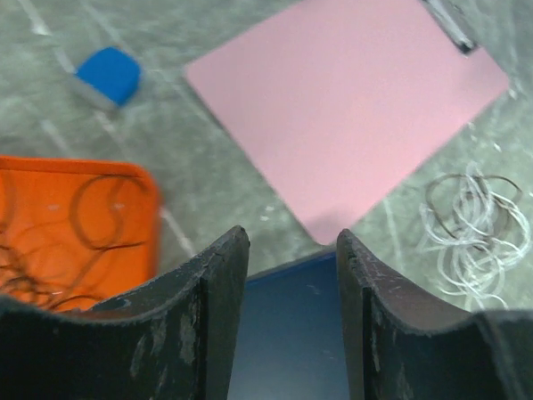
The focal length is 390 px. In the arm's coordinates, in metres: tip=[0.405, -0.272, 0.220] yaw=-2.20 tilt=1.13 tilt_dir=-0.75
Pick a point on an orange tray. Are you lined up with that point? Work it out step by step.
Orange tray: pixel (45, 225)
Spot straight below the gripper: (242, 259)
Gap right in the picture ≈ -0.160 m
Gap up in the picture ≈ 0.023 m
Picture right, in the arm's axes = (cos(yaw), sin(yaw)) = (cos(-2.20), sin(-2.20)) = (-0.589, -0.808)
Picture up, in the arm's axes = (-sin(yaw), cos(yaw)) = (0.808, -0.589)
Move = gap right × picture right + gap up × picture up = -0.160 × (-0.589, -0.808) + 0.023 × (0.808, -0.589) = (0.113, 0.116) m
Target = tip + move = (0.405, -0.272) + (0.113, 0.116) = (0.518, -0.156) m
Length of the move = √(0.113² + 0.116²) = 0.162 m
Lined up (within 0.02 m)? 0.162 ≥ 0.02, so no
